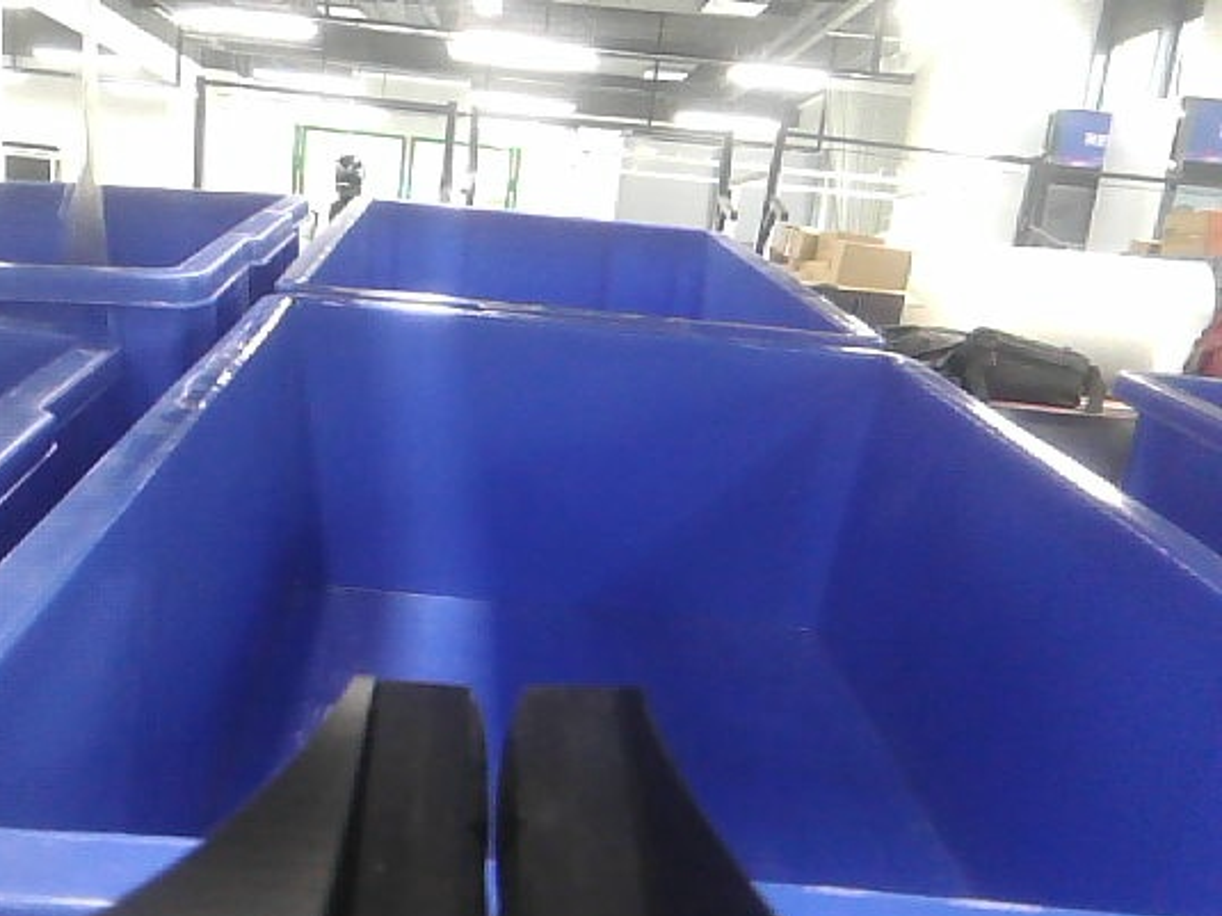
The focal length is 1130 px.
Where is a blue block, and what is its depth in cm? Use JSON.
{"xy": [391, 250], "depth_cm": 98.8}
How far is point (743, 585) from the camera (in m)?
0.650
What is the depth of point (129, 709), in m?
0.320
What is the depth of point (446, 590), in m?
0.652
